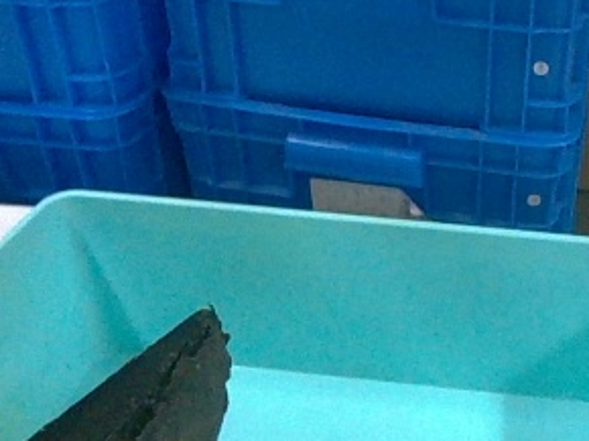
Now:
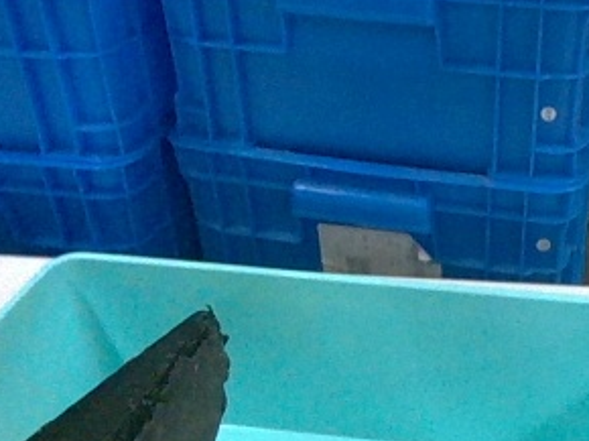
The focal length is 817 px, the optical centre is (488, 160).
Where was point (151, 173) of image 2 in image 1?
[143, 126]
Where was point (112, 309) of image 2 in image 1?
[106, 248]
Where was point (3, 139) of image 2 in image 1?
out of view
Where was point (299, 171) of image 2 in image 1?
[292, 124]
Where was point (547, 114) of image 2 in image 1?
[539, 69]
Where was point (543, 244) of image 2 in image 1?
[533, 200]
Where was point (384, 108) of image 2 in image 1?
[378, 62]
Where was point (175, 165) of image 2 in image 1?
[168, 119]
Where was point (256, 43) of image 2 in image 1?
out of view
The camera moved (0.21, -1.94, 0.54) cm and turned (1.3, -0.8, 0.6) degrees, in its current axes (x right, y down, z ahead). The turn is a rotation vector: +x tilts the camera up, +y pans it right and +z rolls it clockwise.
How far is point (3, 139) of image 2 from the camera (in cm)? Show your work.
Match in image 1: out of view, so can't triangulate
Estimated depth ≈ 58.5 cm
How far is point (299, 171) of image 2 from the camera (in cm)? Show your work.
Match in image 1: (292, 124)
Lens distortion: small
Corrected for the turn = (292, 124) rotated by (-1.3, 0.8, -0.6) degrees = (304, 145)
Shift in y = 145 − 171 = -26 px
Pixels from centre = 145 − 160 = -15 px
Depth = (focal length × move down − pixels from centre × move ahead) ÷ shift = (817 × (-1.94) − (-15) × 0.54) ÷ (-26) = (-1584.98 − (-8.1)) ÷ (-26) = -1576.88 ÷ (-26) = 60.6 cm
